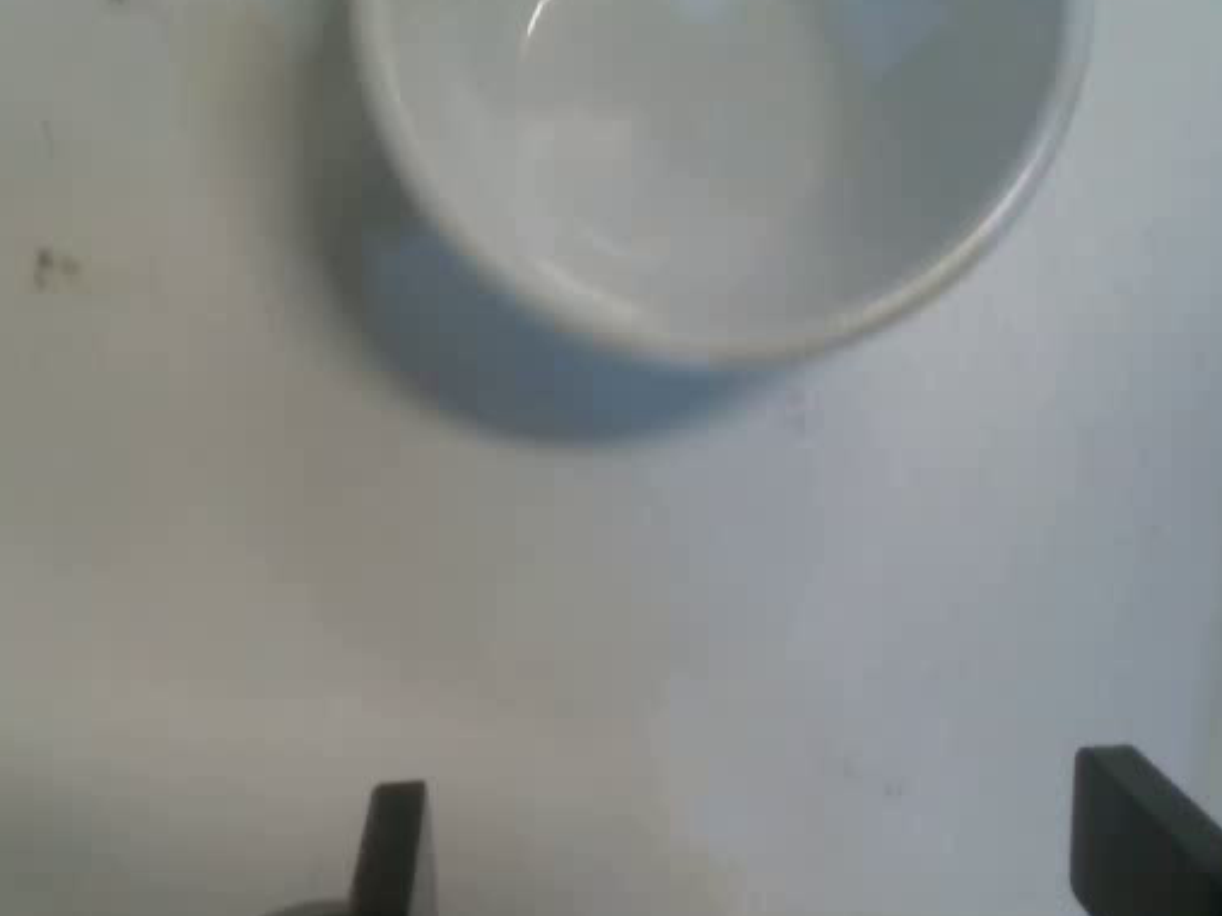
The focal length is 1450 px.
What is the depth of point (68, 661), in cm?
34.2
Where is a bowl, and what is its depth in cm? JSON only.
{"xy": [714, 177], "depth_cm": 34.0}
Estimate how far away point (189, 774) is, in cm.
34.2
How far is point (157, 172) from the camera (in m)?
0.341
